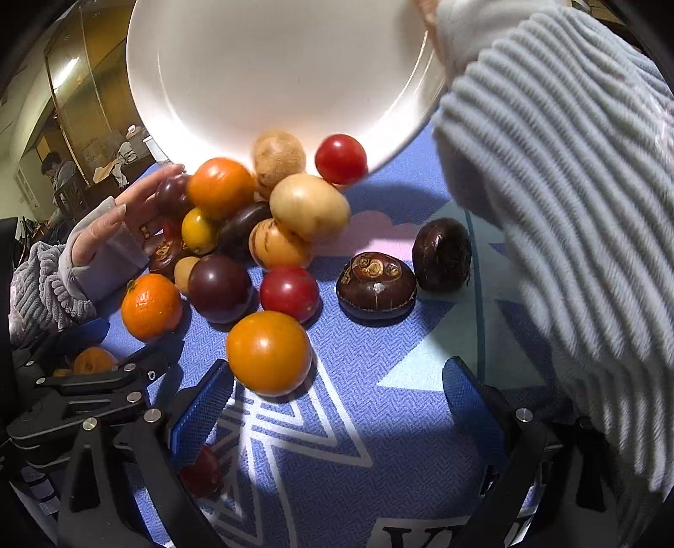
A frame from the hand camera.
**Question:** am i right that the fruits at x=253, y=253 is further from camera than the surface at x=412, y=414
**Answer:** Yes

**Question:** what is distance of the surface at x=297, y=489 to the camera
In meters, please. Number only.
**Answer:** 0.086

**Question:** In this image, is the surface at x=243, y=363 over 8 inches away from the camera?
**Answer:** No

